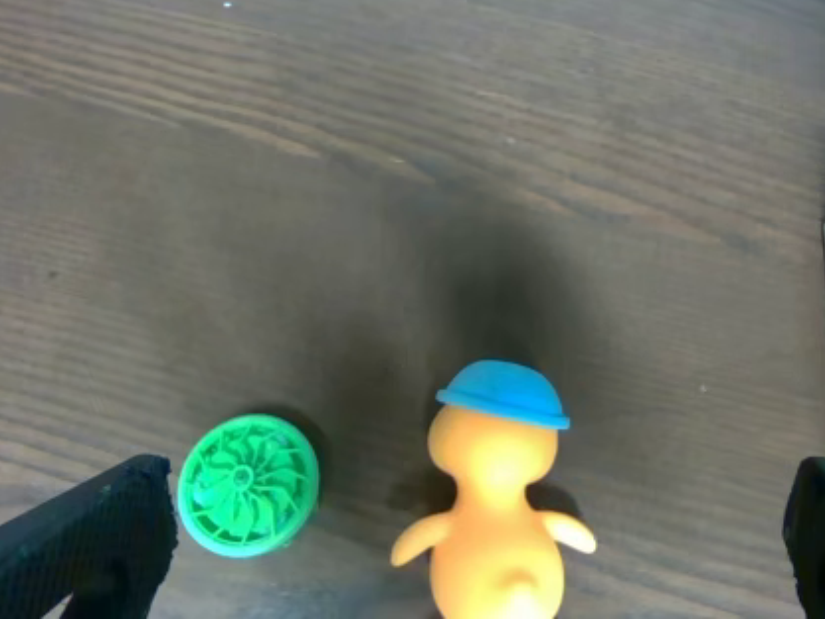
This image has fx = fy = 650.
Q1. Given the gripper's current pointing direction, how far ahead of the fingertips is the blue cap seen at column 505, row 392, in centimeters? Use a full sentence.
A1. Along the tool axis, the blue cap seen at column 505, row 392 sits beyond the tool tip by 13.1 centimeters.

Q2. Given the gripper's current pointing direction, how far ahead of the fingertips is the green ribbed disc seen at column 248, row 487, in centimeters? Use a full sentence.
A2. Along the tool axis, the green ribbed disc seen at column 248, row 487 sits beyond the tool tip by 10.8 centimeters.

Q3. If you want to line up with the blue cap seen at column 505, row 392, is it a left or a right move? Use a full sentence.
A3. To reach the blue cap seen at column 505, row 392, the hand has to go right.

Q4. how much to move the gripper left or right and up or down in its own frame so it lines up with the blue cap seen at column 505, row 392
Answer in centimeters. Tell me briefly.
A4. Move 1.4 centimeters right and 8.1 centimeters down.

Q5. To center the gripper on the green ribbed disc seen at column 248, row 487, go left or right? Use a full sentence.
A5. In this image, the green ribbed disc seen at column 248, row 487 sits on the gripper's left.

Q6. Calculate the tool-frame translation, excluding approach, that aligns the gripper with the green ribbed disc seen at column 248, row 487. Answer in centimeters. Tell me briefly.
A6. You'd move 8.3 centimeters left and 10.9 centimeters down.

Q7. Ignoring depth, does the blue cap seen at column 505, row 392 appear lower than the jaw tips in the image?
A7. No.

